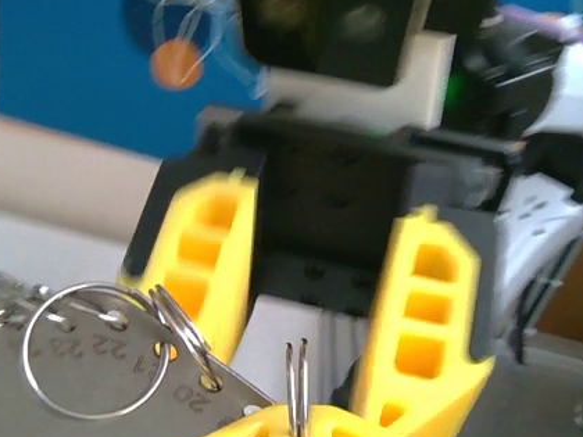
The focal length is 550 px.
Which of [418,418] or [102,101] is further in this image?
[102,101]

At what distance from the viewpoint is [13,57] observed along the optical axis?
0.693 meters

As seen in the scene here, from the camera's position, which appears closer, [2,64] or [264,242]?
[264,242]

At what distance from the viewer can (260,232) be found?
0.172 m

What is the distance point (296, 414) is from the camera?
3.31 inches

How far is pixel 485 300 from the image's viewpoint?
0.125 metres

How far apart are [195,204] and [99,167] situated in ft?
2.155

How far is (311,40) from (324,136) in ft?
0.100

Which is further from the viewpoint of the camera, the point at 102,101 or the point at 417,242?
the point at 102,101

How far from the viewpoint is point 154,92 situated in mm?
701

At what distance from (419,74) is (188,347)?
0.313 feet

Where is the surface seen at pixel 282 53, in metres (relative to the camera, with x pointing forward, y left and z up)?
(0.136, 0.002, 0.041)

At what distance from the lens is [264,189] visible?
0.534 feet

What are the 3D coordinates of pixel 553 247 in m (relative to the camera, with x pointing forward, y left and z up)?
(0.435, -0.210, -0.023)

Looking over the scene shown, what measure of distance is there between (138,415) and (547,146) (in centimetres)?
42.6

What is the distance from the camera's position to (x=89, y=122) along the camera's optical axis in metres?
0.722

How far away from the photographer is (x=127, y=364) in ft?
0.376

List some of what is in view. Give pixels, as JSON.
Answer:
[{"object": "small silver keyring", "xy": [296, 386]}, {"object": "large loose ring", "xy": [99, 351]}]
